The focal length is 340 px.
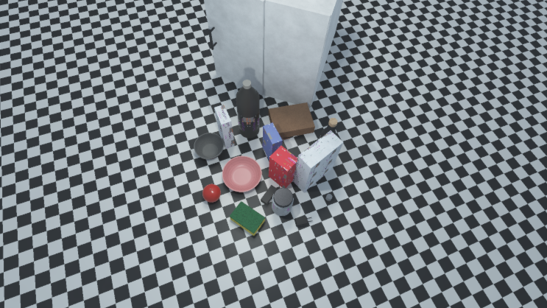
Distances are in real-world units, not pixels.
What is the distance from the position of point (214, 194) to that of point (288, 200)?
0.28 meters

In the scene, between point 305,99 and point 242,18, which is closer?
point 242,18

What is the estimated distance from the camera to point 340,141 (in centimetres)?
120.1

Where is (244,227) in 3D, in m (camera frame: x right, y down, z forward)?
(-0.106, 0.265, 1.245)

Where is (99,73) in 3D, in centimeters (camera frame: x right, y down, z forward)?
(-80.9, -37.6, 158.6)

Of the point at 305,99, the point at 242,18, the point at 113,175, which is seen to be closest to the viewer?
the point at 242,18

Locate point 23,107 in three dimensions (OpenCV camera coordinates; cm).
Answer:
(-108.5, -20.3, 148.5)

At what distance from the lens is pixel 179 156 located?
1.40m

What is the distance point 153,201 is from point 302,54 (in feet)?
2.60

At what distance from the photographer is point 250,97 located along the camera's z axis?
1229mm

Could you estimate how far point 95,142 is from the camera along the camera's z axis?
1.42 m

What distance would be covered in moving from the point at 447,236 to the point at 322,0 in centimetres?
97.2

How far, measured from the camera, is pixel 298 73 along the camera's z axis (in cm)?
136.1

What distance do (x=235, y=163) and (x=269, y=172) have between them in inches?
5.96

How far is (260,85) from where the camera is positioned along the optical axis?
4.909ft

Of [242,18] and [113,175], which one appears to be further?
[113,175]

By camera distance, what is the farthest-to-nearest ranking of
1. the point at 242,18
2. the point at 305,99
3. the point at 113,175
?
1. the point at 305,99
2. the point at 113,175
3. the point at 242,18

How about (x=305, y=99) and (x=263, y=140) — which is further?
(x=305, y=99)

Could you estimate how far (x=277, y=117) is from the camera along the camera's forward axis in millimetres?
1447

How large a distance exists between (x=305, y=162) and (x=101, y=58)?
1.15 m

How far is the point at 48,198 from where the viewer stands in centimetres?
130.0

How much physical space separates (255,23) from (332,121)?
44.6cm

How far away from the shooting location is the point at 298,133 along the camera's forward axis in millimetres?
1447
